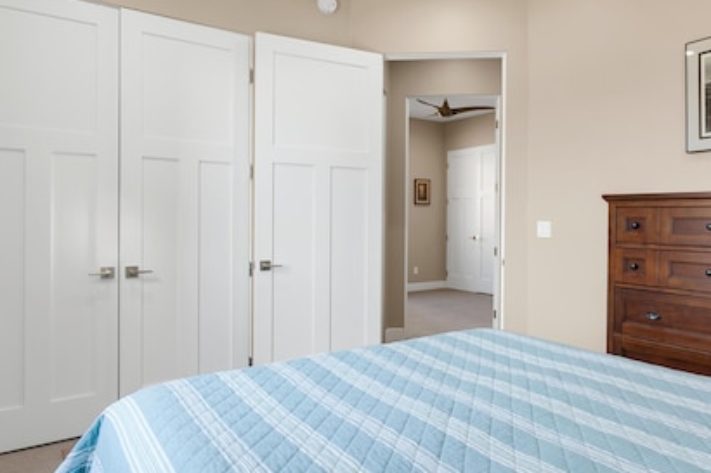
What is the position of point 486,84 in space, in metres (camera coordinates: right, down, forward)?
(1.35, -1.56, 5.25)

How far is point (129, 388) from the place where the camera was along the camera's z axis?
10.7 ft

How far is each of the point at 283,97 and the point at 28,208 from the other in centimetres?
156

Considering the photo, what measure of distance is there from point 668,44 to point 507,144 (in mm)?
1261

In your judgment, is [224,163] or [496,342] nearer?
[496,342]

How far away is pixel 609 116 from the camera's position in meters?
3.22

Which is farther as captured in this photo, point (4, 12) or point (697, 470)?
point (4, 12)

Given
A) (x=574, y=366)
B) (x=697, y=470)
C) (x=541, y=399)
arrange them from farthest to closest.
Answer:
(x=574, y=366)
(x=541, y=399)
(x=697, y=470)

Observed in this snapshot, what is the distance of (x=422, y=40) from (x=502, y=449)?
3.38 metres

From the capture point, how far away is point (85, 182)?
3114 millimetres

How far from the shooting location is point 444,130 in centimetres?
889

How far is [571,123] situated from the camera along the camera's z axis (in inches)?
137

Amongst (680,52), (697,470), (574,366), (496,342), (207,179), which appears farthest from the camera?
(207,179)

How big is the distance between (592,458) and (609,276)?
6.37 ft

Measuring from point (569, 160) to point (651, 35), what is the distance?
92 centimetres

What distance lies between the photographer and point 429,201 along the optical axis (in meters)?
8.81

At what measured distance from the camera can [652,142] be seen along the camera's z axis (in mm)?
2978

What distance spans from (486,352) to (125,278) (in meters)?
2.24

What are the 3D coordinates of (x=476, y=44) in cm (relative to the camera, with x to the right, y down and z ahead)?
(90, -142, 379)

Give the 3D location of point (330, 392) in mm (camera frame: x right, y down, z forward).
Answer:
(-61, 422, 1470)

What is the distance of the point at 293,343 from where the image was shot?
12.1 ft

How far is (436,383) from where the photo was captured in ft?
4.97
